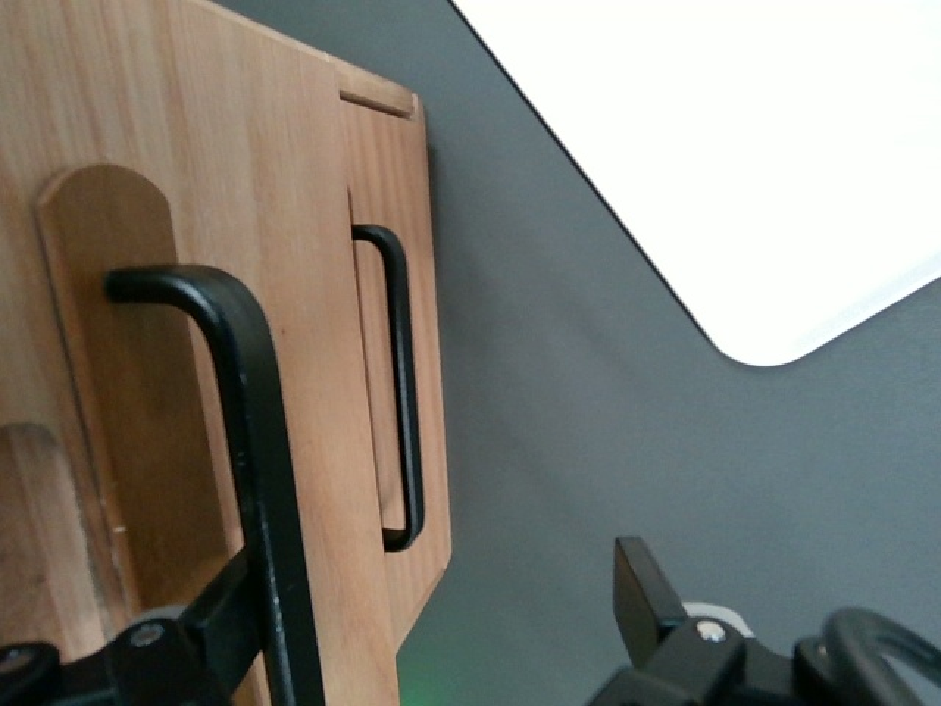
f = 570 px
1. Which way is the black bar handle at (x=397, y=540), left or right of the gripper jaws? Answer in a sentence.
With respect to the fingers, the black bar handle at (x=397, y=540) is located on the left.
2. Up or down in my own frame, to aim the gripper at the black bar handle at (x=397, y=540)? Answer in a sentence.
In the gripper's frame, the vertical direction toward the black bar handle at (x=397, y=540) is down.
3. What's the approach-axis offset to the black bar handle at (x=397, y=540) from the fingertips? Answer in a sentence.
The fingertips would come level with the black bar handle at (x=397, y=540) after a forward move of 5.2 in.
